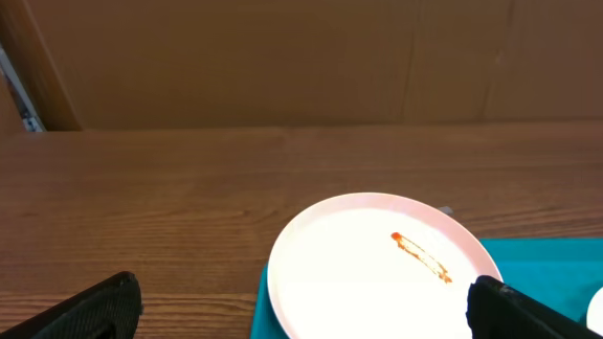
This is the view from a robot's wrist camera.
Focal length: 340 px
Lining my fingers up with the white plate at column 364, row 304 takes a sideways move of 50mm right.
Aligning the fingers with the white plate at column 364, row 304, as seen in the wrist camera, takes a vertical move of 154mm down.
